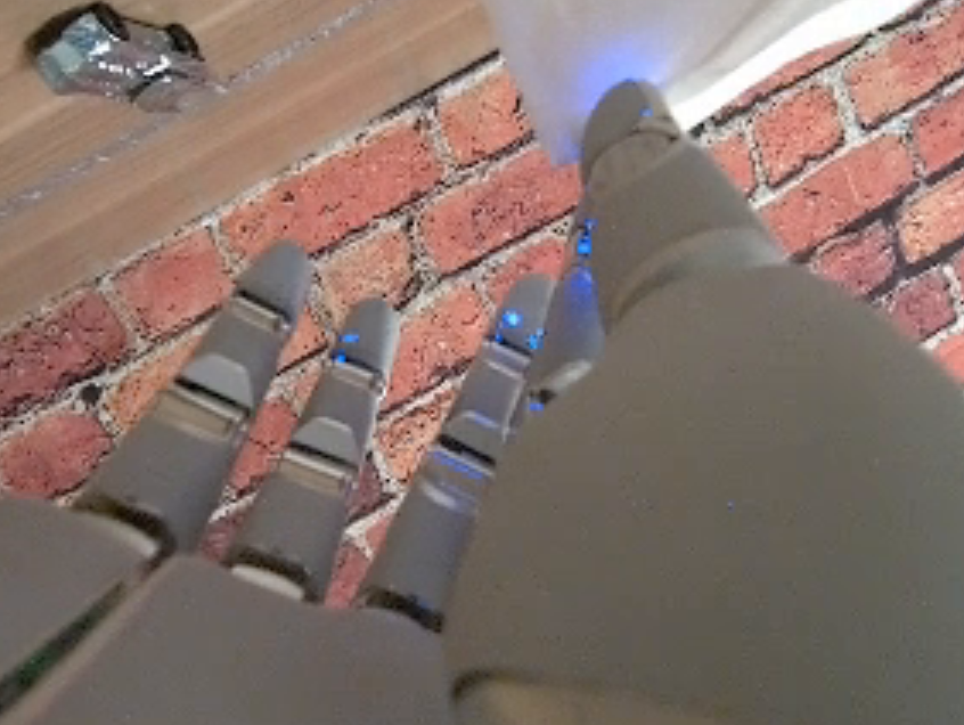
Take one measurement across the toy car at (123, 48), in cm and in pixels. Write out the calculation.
Actual size ~ 2.6 cm
Opposite edges: (114, 97), (130, 17)
Size in the image = sqrt((130 - 114)**2 + (97 - 17)**2) = 82 px
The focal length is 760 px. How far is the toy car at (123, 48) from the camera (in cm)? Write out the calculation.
Depth = focal length * actual size / size in the image = 760 * 2.6 / 82 = 24.1 cm
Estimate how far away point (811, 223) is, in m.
0.733
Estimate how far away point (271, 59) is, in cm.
37.2
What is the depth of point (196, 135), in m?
0.413
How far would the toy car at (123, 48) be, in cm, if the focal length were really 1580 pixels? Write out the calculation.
Depth = focal length * actual size / size in the image = 1580 * 2.6 / 82 = 50.1 cm
